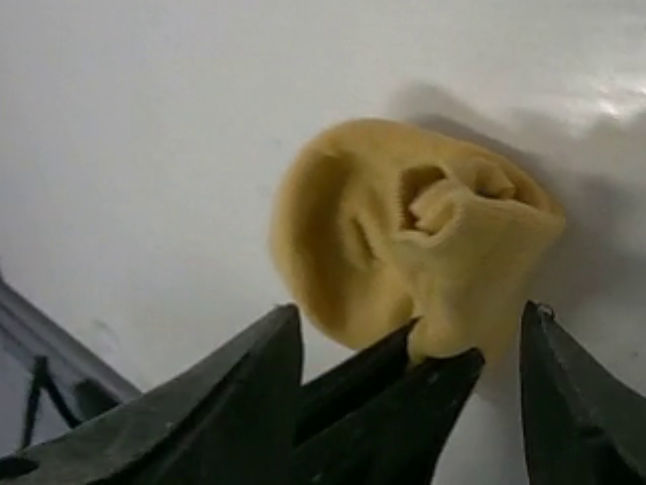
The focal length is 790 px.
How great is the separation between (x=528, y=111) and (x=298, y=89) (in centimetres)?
9.1

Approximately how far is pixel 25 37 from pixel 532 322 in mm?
373

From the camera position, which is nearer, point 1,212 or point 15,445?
point 1,212

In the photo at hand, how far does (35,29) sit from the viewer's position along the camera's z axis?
0.415 m

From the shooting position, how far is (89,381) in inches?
21.84

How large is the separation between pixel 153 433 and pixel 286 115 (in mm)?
180

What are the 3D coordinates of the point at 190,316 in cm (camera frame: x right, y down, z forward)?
(-6.2, 3.5, 38.9)

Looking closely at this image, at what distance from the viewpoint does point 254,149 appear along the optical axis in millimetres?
284

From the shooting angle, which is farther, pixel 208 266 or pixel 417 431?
pixel 208 266

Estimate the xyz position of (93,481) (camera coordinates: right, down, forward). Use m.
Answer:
(-0.020, 0.021, 0.075)

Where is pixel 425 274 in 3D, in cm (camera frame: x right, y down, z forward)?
(2.4, 0.7, 18.1)

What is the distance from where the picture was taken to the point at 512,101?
0.181 metres

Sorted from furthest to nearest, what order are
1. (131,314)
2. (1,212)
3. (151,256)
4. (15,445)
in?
(15,445), (1,212), (131,314), (151,256)

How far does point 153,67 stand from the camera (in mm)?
325

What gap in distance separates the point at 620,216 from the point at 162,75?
209 millimetres

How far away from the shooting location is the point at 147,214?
0.385 meters

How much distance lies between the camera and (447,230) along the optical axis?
0.170 metres

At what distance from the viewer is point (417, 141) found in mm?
189

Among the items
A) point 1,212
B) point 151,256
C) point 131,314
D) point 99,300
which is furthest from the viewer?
point 1,212

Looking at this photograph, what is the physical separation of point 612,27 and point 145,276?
0.309m

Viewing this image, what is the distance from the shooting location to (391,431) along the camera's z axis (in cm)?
18.3

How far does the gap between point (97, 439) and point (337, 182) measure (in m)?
0.127

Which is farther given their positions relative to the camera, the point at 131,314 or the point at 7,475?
the point at 131,314
